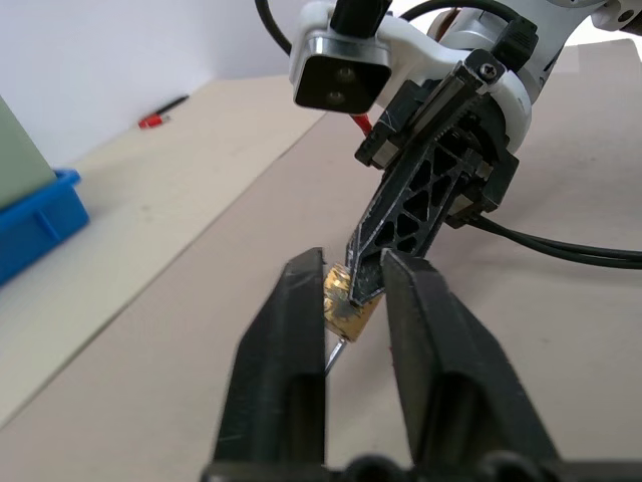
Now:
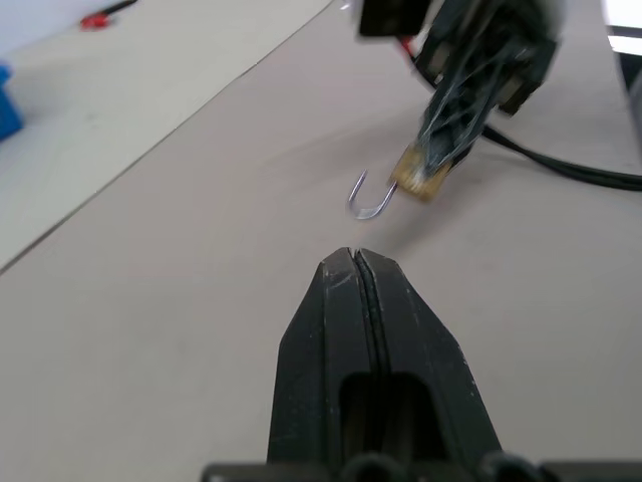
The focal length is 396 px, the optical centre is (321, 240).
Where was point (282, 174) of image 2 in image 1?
hidden
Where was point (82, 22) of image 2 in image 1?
[139, 124]
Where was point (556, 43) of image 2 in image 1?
moved
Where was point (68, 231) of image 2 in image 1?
[122, 321]
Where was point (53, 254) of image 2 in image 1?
[108, 344]
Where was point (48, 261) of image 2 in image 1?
[104, 351]
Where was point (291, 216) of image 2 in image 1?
hidden
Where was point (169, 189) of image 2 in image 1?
[211, 276]
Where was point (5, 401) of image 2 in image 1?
out of view
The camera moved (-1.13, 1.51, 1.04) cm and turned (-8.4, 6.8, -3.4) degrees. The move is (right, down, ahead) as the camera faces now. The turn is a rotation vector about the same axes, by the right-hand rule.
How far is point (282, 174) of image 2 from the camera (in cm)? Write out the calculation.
Same point in image 1: hidden, so can't triangulate
Estimated depth ≈ 29.0 cm
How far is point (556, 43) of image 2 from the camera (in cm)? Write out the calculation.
Same point in image 1: it moved, so can't triangulate
Estimated depth ≈ 19.3 cm
